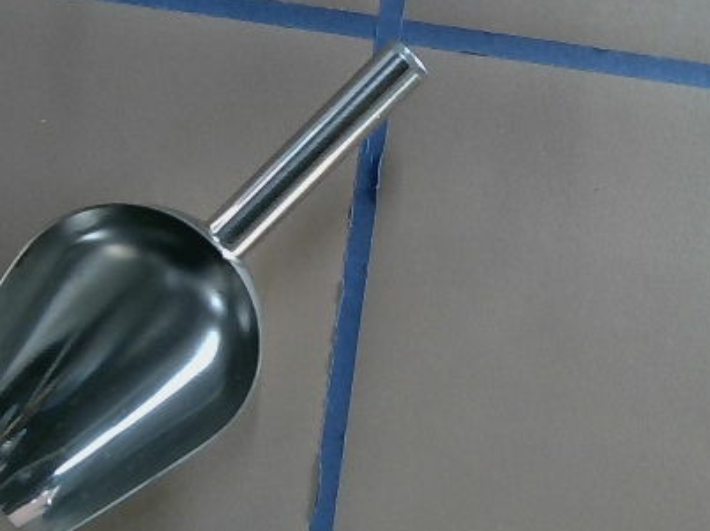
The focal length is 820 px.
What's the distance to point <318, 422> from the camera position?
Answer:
Roughly 339 mm from the viewpoint.
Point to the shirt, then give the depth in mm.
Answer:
I can't tell, because I don't see any shirt.
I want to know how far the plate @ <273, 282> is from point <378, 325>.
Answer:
I'd need a view that shows the plate, and this one doesn't.
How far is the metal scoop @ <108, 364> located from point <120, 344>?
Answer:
9 mm
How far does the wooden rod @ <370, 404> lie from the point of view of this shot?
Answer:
I don't see a wooden rod.
